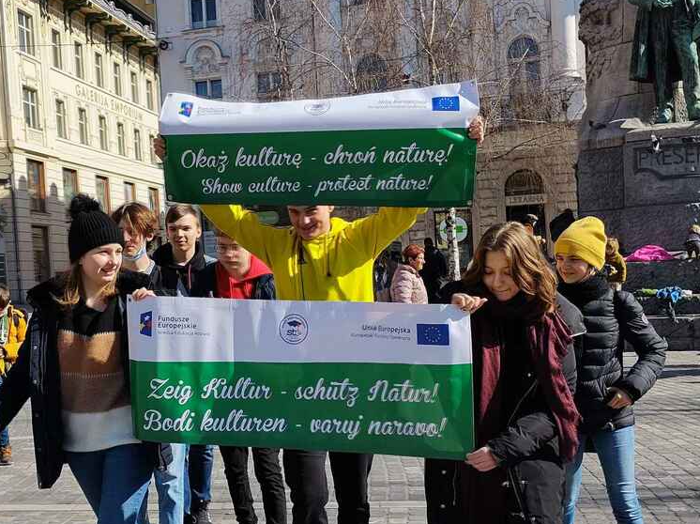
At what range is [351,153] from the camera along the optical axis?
374 cm

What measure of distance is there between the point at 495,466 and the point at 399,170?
1227mm

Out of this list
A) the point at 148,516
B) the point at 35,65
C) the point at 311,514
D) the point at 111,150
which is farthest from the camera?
the point at 111,150

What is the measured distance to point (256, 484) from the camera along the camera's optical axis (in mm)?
7127

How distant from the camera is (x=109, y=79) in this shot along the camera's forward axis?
4694 cm

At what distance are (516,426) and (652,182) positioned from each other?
39.4 feet

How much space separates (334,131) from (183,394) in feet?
4.06

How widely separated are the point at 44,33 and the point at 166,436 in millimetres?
40515

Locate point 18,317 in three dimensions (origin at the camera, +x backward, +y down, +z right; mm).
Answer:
(-8161, 518, -3089)

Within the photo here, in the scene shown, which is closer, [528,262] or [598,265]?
[528,262]

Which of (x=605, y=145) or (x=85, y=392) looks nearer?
(x=85, y=392)

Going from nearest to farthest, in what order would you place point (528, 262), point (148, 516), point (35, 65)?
point (528, 262), point (148, 516), point (35, 65)

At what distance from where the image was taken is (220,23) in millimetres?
41164

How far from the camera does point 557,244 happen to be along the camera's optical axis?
4.06 m

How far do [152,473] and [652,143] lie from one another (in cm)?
1218

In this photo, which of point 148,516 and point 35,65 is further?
point 35,65

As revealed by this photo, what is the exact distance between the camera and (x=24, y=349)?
3.57 m

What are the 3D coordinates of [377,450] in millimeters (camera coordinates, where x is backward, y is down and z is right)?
(-3504, 729, 104)

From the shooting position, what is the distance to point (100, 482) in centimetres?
363

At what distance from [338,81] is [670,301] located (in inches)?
709

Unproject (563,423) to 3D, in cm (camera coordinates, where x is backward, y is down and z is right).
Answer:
(-329, 58, 75)

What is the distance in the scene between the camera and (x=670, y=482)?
21.3 feet

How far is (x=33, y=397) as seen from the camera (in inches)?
138
